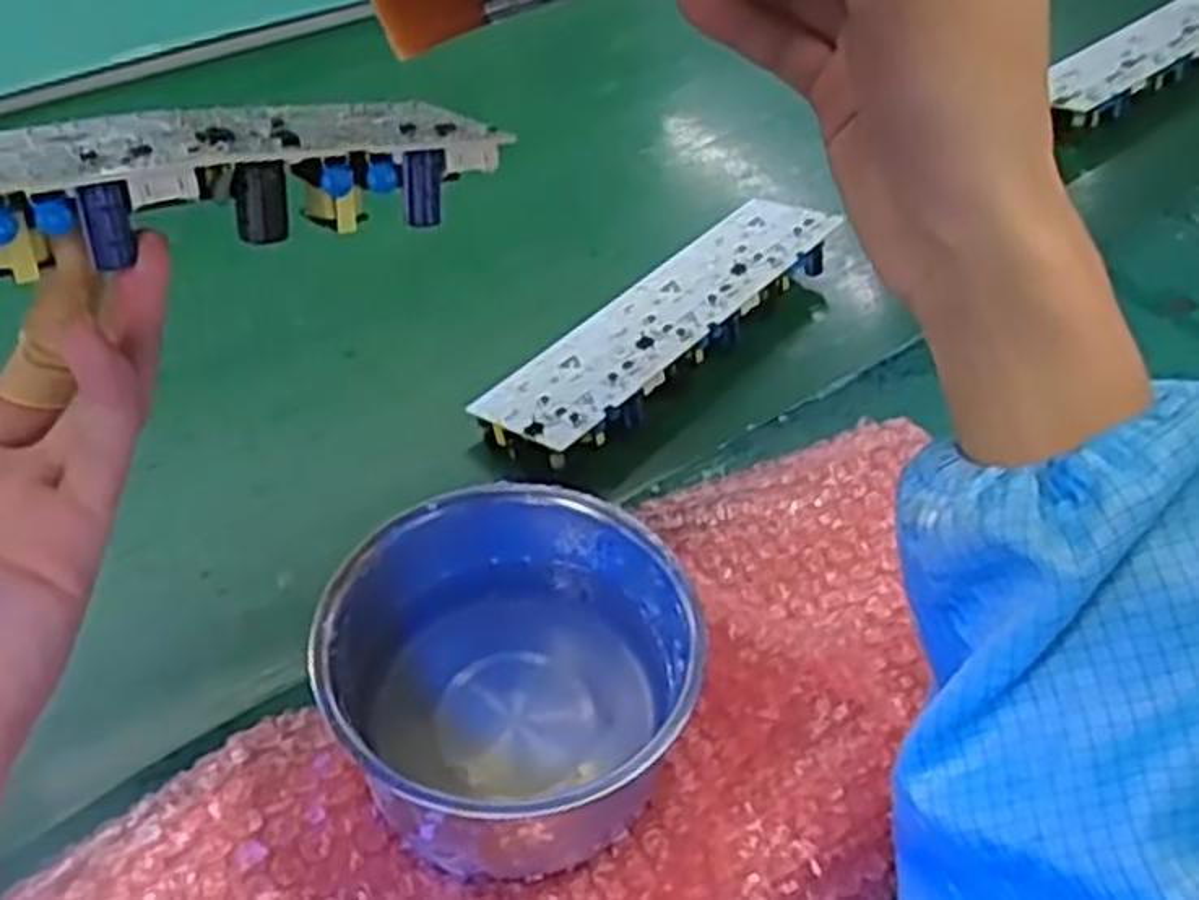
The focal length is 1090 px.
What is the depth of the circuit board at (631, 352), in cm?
56.7
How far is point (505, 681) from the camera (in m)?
0.340
